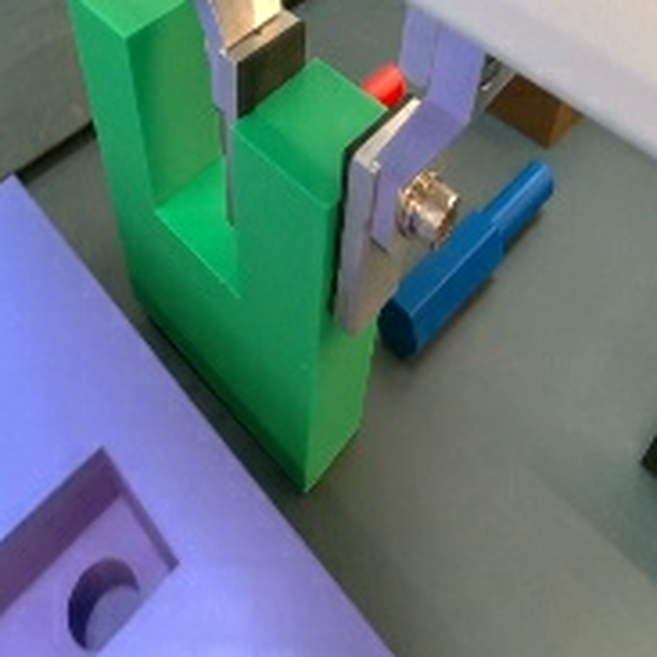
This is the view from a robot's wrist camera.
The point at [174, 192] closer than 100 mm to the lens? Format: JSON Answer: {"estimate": false}
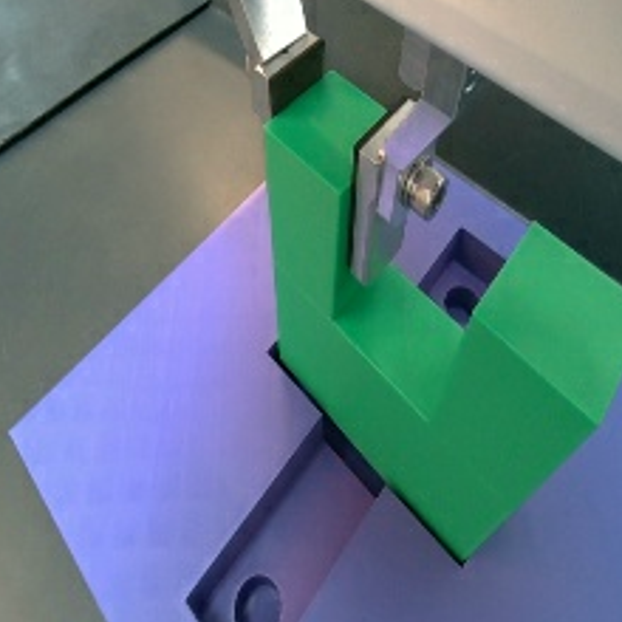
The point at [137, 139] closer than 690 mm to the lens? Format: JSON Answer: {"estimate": true}
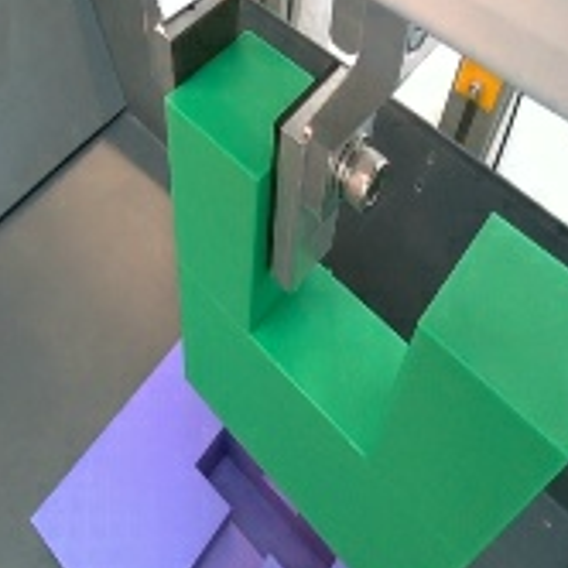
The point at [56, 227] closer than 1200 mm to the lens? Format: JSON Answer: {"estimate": true}
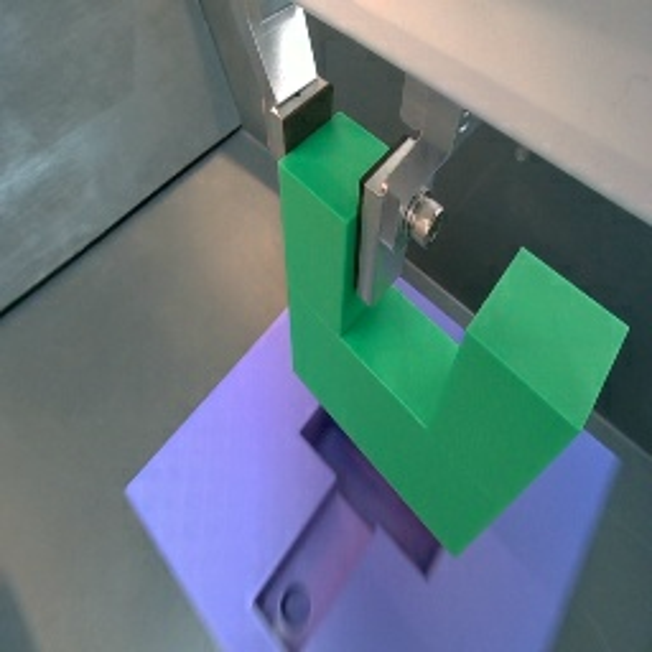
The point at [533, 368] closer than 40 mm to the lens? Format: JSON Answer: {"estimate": false}
